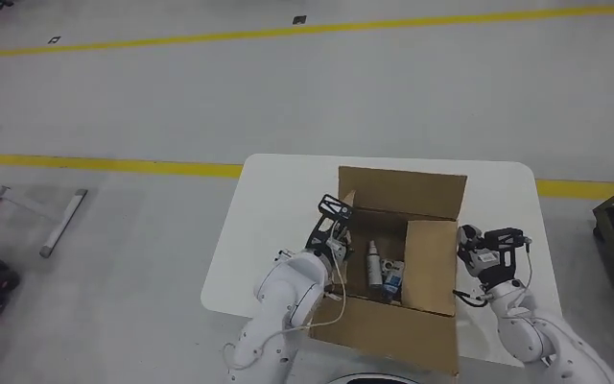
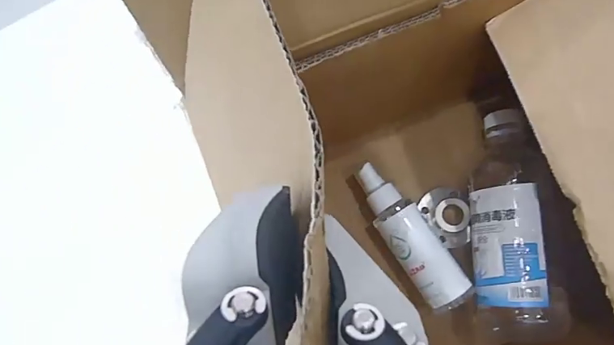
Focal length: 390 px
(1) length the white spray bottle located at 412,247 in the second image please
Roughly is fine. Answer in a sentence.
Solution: Judging from the image, the white spray bottle located at 412,247 in the second image is about 137 mm long.
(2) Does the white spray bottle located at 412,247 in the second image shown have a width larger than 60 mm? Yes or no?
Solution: No.
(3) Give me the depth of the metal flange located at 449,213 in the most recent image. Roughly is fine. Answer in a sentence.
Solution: From where the picture was taken, the metal flange located at 449,213 in the most recent image is about 343 mm away.
